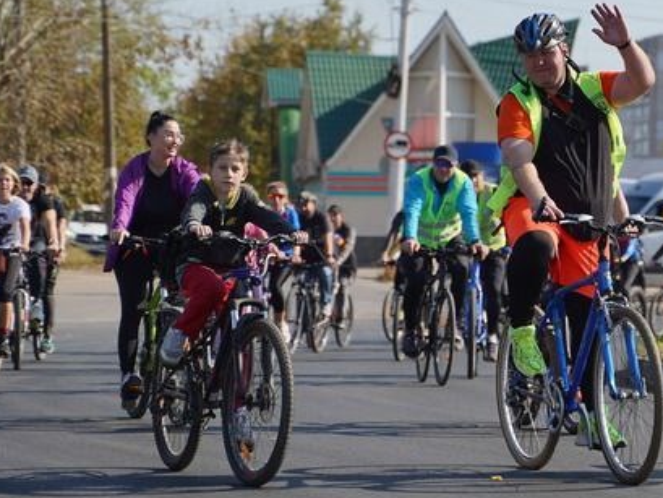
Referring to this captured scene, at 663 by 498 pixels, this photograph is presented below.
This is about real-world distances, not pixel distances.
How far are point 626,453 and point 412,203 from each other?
23.7ft

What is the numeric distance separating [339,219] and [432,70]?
4024cm

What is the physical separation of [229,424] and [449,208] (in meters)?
6.94

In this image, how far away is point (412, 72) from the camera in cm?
6276

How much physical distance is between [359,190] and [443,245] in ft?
164

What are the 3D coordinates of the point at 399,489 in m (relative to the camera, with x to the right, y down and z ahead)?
(0.31, 1.09, 8.52)

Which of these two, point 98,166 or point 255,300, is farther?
point 98,166

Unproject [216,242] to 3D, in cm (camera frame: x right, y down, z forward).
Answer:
(-55, -3, 904)

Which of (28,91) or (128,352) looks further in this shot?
(28,91)

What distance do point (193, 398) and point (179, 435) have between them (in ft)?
0.84

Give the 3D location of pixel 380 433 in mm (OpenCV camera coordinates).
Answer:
(290, 1087, 11058)

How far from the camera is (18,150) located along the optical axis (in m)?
48.5

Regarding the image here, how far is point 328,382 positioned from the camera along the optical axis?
15417mm

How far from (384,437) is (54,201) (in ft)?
28.5

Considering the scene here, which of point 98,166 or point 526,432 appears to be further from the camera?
point 98,166

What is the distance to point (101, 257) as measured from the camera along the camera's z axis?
193 ft

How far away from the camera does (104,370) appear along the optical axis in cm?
1683

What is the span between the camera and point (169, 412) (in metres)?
9.23

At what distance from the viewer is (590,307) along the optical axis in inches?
331

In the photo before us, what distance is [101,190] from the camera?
51.0m

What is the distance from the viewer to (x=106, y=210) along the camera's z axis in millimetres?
59009

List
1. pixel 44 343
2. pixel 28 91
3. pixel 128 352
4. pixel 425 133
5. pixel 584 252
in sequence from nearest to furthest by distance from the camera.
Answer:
pixel 584 252, pixel 128 352, pixel 44 343, pixel 28 91, pixel 425 133

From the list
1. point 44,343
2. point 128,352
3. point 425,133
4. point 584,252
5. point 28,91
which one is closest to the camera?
point 584,252
